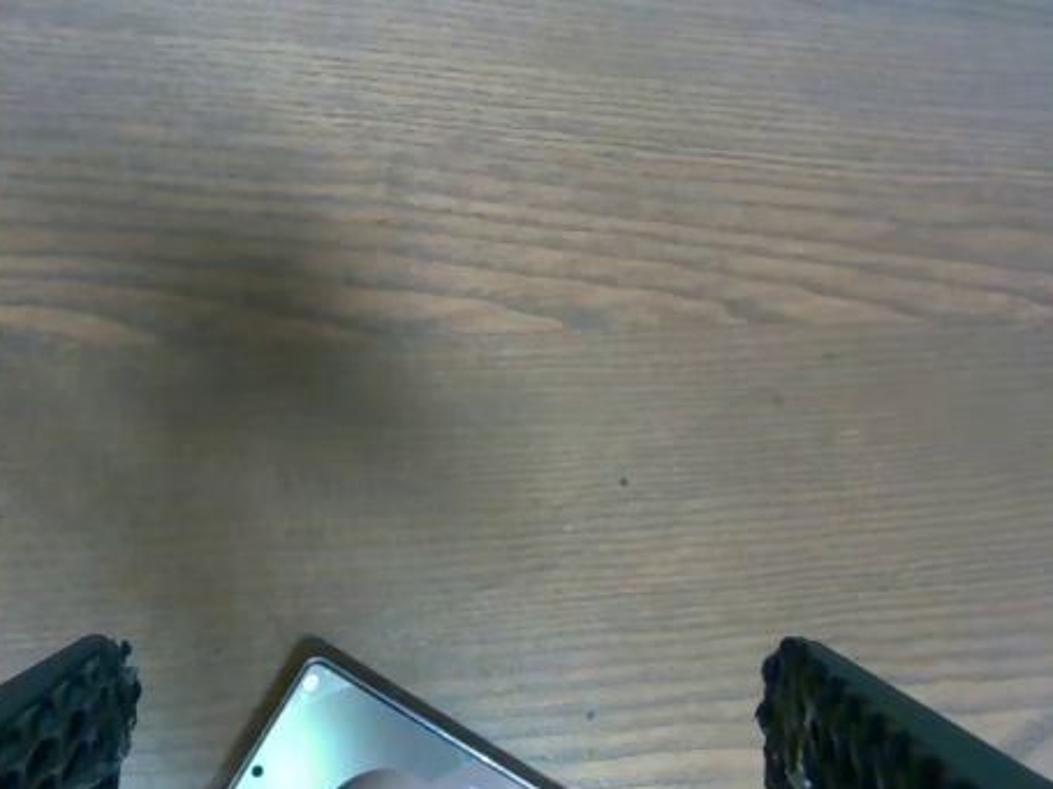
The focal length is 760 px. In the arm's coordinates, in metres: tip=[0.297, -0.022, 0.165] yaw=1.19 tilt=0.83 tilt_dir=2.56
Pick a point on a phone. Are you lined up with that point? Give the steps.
Phone: pixel (366, 764)
Where the gripper would land if lowered straight down: (341, 687)
Offset right in the image ≈ 0.009 m
Offset up in the image ≈ -0.023 m
Image right, in the arm's axes = (cos(yaw), sin(yaw)) = (cos(1.19), sin(1.19)) = (0.372, 0.928)
Image up, in the arm's axes = (-sin(yaw), cos(yaw)) = (-0.928, 0.372)
Move = offset right · image right + offset up · image up = 0.009 · (0.372, 0.928) + (-0.023) · (-0.928, 0.372) = (0.025, 0.000) m
Goal = tip + move = (0.297, -0.022) + (0.025, 0.000) = (0.322, -0.022) m
Length of the move = √(0.025² + 0.000²) = 0.025 m
Lined up (within 0.02 m)? 0.025 ≥ 0.02, so no
